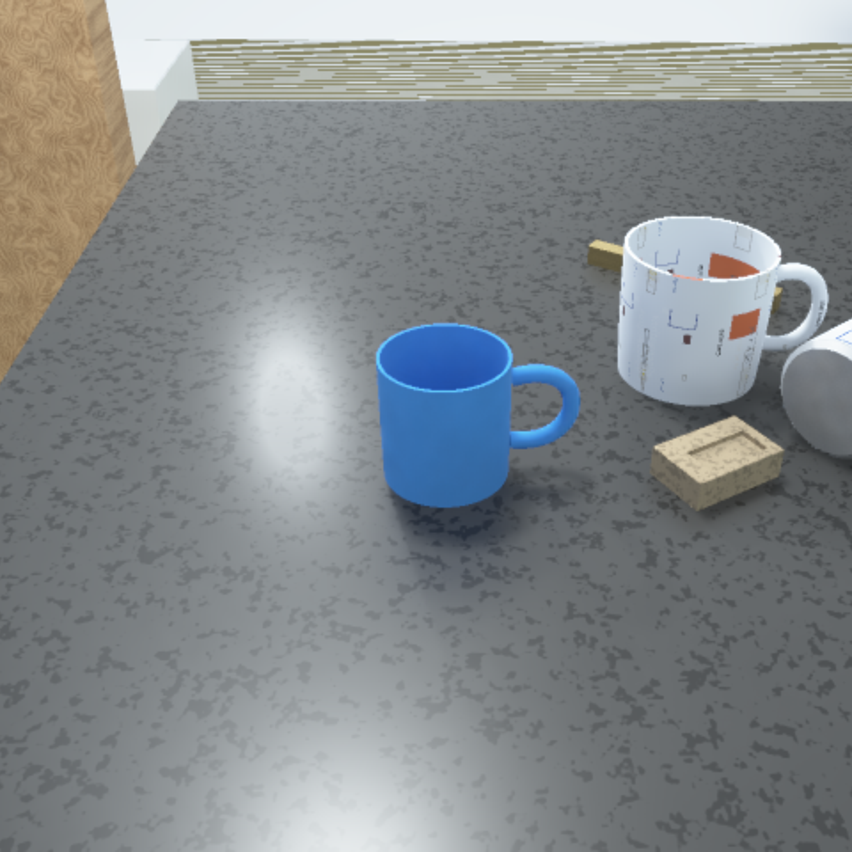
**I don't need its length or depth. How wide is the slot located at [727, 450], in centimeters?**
2.1

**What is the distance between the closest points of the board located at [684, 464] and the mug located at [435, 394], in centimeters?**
4.7

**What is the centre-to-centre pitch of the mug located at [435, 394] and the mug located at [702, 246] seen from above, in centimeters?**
19.6

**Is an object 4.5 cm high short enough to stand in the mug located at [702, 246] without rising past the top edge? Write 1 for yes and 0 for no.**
1

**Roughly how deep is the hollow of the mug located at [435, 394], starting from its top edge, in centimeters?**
6.7

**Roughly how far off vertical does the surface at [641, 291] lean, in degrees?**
1

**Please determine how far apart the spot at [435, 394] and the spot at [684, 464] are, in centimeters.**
14.8

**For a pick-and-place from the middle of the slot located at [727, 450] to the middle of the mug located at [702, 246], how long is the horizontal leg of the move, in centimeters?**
12.2

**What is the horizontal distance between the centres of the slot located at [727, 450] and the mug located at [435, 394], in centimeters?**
16.1

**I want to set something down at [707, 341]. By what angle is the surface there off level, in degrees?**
88

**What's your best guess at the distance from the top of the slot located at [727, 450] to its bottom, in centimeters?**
0.3

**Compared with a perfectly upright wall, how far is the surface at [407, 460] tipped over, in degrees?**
1

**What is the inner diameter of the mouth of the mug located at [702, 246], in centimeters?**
9.3

